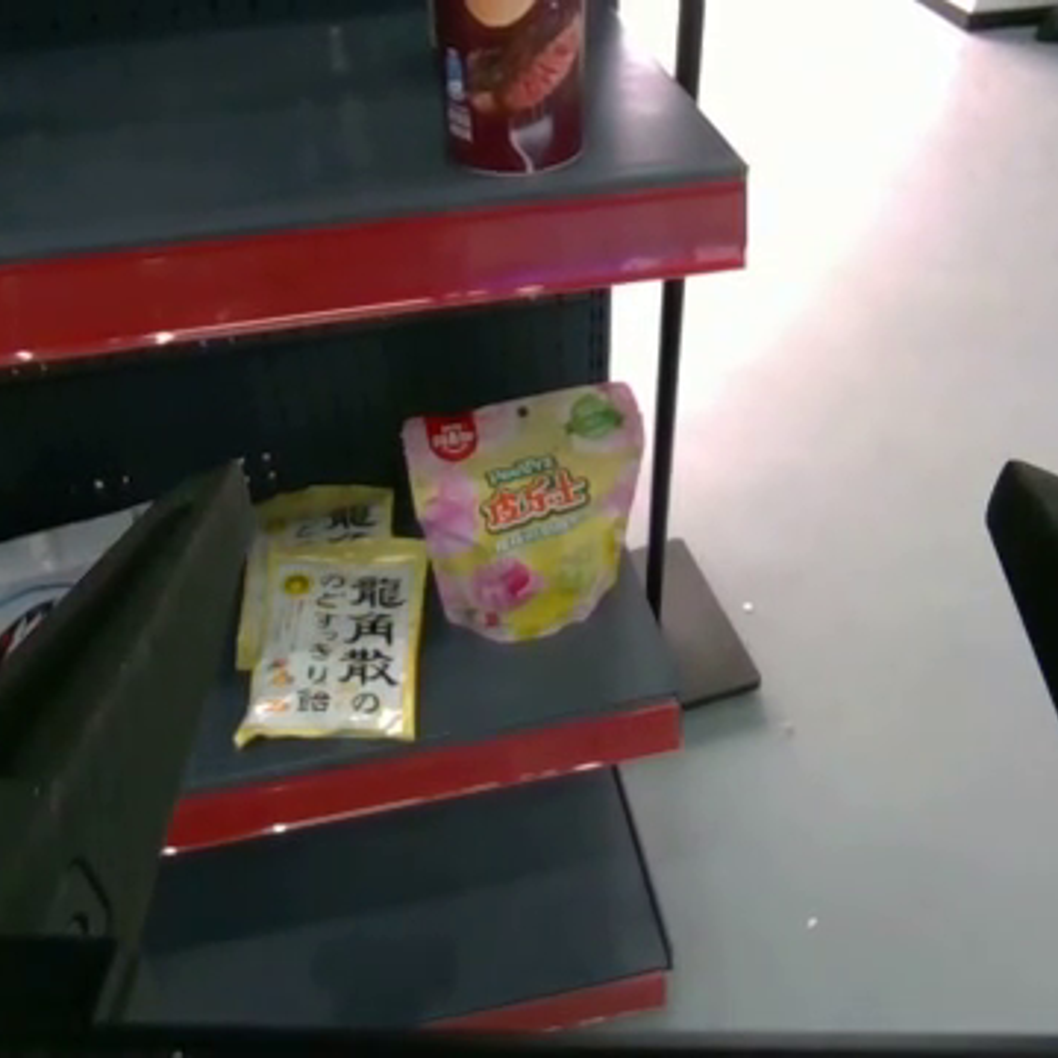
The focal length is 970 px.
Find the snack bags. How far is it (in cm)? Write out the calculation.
Location: (530, 515)
Opposite edges: (428, 537), (633, 496)
Span in the image = √((633 − 428)² + (537 − 496)²) = 209 px
Actual span ≈ 15.7 cm
Depth = focal length × actual span / span in the image = 970 × 15.7 / 209 = 72.9 cm
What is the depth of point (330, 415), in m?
0.862
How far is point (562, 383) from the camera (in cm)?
88.9
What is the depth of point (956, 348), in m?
2.017
